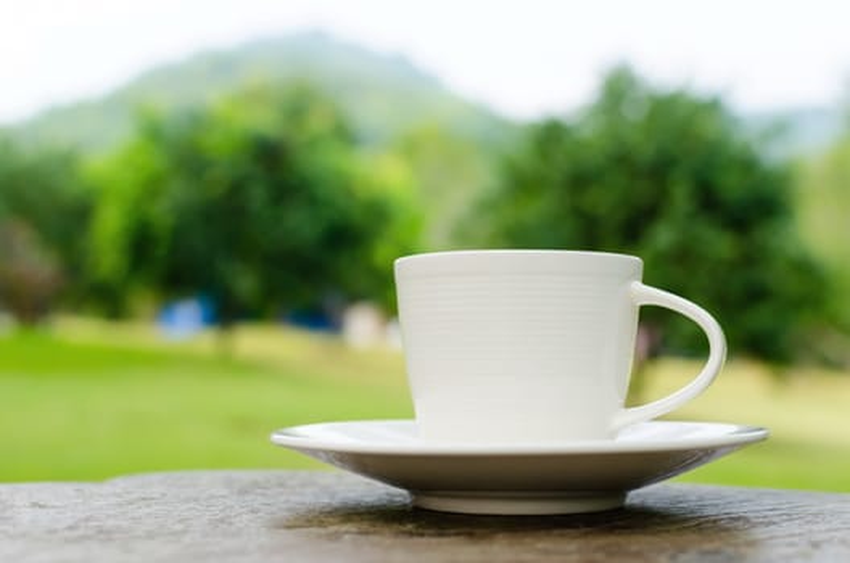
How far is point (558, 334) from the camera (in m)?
0.705
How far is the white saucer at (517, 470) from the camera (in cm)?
62.5
